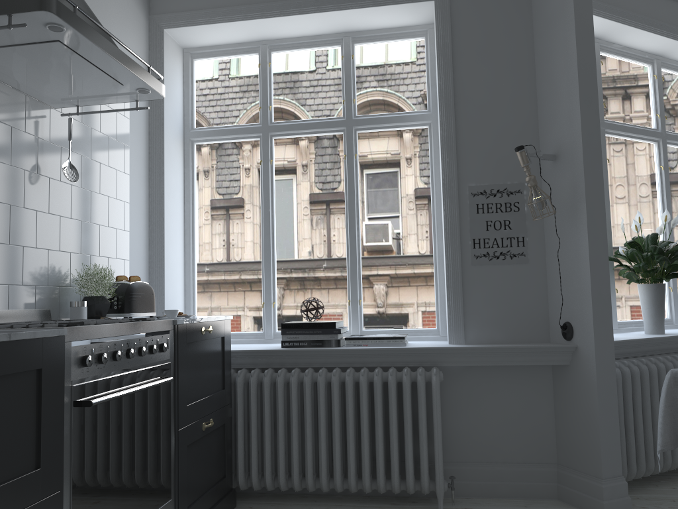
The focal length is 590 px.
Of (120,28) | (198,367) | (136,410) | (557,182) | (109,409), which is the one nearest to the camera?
(109,409)

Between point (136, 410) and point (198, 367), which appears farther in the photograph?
point (198, 367)

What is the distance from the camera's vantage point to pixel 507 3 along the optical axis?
3.43 metres

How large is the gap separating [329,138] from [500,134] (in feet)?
3.69

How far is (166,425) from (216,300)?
1.55m

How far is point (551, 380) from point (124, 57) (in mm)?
2653

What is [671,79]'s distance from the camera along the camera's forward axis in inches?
179

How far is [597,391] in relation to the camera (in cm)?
293

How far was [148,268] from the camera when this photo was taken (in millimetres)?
3633

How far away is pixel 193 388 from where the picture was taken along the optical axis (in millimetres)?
2737

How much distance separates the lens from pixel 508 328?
10.8 feet

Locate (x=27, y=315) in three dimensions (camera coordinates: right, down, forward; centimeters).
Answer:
(-133, 26, 251)

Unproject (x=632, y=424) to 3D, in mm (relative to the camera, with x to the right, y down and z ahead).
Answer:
(1606, 929, 3212)

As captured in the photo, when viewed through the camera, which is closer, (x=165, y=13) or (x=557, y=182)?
(x=557, y=182)

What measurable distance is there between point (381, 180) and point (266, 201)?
0.77m

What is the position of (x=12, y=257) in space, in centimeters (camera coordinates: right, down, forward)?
(-136, 1, 246)

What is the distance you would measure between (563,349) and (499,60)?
1673mm

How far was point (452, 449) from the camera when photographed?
329cm

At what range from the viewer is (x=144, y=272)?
3573mm

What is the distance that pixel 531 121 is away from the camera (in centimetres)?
335

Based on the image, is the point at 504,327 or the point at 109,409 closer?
the point at 109,409

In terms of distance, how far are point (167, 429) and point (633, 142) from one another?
3.70 metres

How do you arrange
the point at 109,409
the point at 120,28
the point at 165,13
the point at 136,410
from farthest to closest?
the point at 165,13, the point at 120,28, the point at 136,410, the point at 109,409
